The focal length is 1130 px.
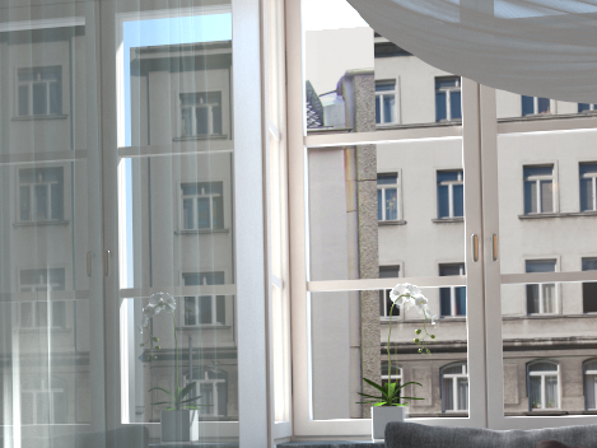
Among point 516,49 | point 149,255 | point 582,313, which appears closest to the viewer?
point 516,49

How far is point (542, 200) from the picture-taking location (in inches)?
2329

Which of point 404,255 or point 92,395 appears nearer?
point 92,395

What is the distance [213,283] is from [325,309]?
59.3m

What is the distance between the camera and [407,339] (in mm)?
61080

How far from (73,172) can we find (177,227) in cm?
68

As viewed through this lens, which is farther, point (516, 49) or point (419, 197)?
point (419, 197)

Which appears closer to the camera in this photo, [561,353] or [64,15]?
[64,15]

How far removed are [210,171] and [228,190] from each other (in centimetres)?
22

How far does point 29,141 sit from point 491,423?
8.55ft

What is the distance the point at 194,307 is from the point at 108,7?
792 mm

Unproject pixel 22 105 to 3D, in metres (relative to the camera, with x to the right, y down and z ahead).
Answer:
(-0.40, -0.17, 1.65)

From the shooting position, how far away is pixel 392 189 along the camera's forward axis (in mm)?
62482

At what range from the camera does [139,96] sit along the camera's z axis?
227cm

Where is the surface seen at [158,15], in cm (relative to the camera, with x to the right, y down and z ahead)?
(-30, -44, 246)

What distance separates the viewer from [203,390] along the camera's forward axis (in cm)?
268

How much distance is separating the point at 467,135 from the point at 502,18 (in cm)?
248

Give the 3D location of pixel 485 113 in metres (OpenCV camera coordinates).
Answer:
(0.66, -0.38, 4.07)

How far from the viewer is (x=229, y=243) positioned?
308 cm

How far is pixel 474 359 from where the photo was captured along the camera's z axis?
3.95 meters

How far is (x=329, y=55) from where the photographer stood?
6318 centimetres

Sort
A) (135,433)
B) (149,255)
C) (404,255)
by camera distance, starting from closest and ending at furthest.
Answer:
(135,433), (149,255), (404,255)

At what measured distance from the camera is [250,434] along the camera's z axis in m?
3.23
